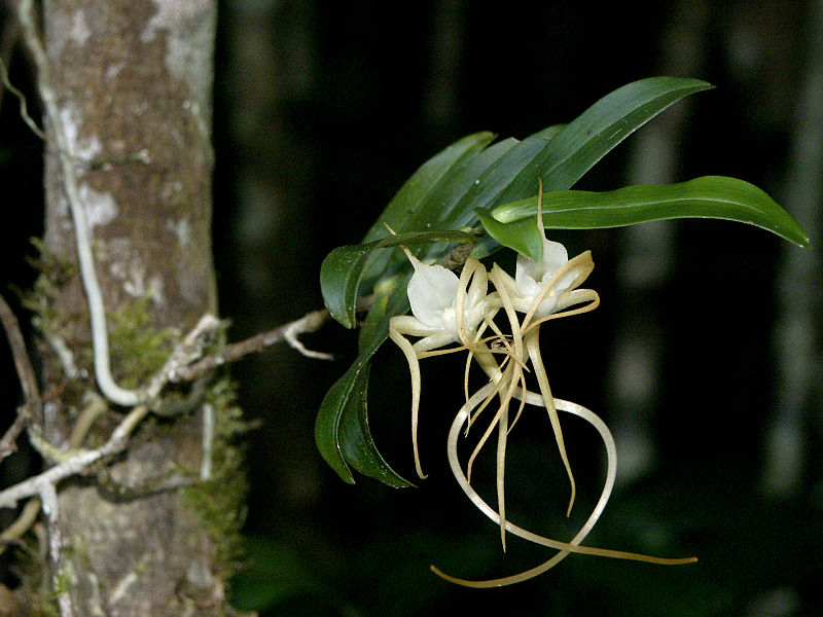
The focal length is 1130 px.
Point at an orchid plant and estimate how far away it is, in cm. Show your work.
Pixel: (537, 291)
Opposite edges: (352, 480), (665, 77)
Span in the image = sqrt((665 - 352)^2 + (480 - 77)^2) = 510 px
Real span ≈ 12.2 cm
Depth = focal length * real span / span in the image = 1130 * 12.2 / 510 = 27.0 cm
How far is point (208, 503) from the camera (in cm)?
36.7
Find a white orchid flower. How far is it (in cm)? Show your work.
Pixel: (543, 306)
Opposite edges: (540, 183), (568, 513)
Span in the image = sqrt((568 - 540)^2 + (513 - 183)^2) = 331 px
Real span ≈ 7.7 cm
Depth = focal length * real span / span in the image = 1130 * 7.7 / 331 = 26.3 cm
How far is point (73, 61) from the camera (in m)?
0.35
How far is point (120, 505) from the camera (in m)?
0.35
